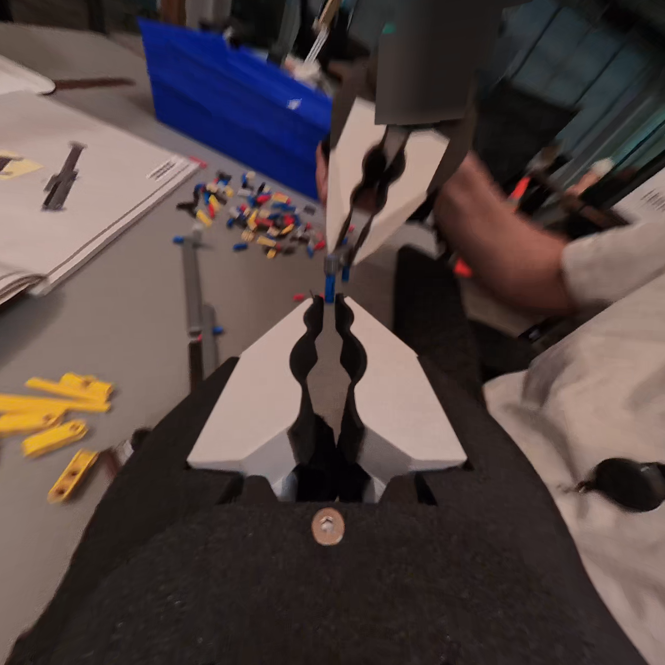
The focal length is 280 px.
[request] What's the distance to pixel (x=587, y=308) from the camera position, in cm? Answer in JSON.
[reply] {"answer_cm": 31.6}
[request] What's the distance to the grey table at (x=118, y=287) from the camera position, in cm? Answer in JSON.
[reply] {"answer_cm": 21.6}
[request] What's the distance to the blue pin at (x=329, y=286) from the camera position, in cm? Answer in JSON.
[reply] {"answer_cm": 14.7}
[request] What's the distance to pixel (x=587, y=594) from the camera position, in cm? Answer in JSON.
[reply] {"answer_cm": 4.5}
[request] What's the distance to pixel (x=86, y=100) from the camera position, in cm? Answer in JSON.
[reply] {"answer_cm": 36.8}
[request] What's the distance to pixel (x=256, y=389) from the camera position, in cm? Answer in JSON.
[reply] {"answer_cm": 8.3}
